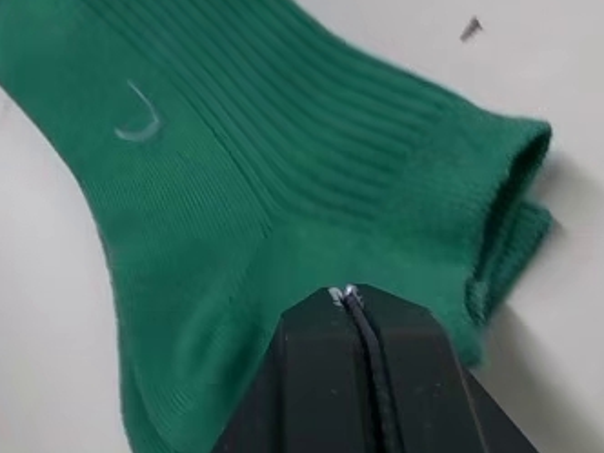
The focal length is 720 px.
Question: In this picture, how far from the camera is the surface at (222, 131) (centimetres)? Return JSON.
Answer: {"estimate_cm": 16.7}

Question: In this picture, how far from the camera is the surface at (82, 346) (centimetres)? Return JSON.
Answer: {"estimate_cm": 18.2}

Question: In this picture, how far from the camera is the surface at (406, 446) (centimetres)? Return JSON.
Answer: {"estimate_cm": 6.3}

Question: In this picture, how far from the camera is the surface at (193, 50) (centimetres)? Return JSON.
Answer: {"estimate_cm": 17.9}

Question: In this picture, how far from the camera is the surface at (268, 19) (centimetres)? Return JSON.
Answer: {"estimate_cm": 17.2}

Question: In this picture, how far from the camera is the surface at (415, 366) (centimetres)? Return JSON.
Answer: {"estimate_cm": 7.1}

